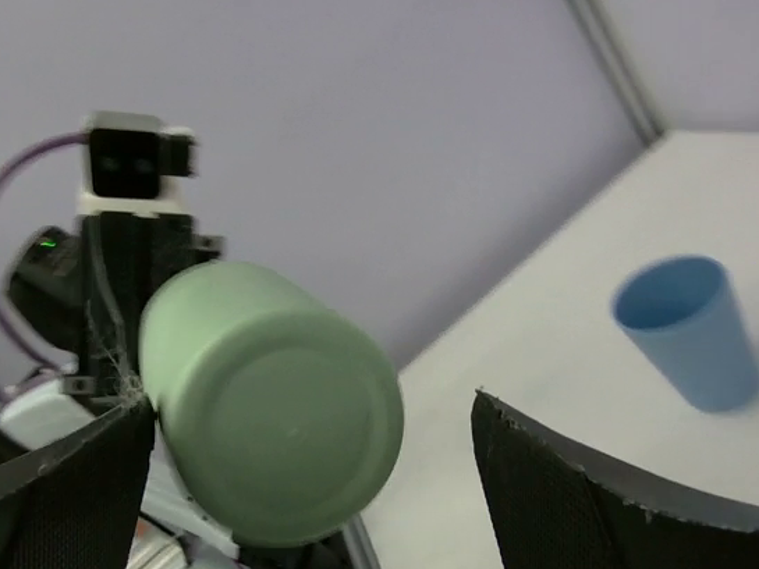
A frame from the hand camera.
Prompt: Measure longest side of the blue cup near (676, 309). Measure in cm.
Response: 13.9

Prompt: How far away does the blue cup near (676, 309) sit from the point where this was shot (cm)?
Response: 48.5

